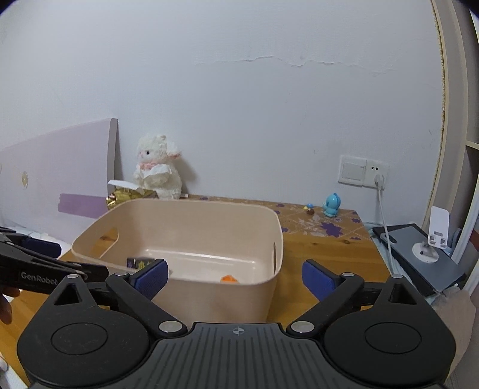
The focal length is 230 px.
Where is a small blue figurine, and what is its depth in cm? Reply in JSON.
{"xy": [333, 201], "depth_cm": 60.7}
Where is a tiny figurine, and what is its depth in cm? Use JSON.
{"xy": [308, 207], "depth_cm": 63.7}
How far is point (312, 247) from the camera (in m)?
0.487
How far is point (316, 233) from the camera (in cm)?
54.2
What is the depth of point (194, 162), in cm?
72.4
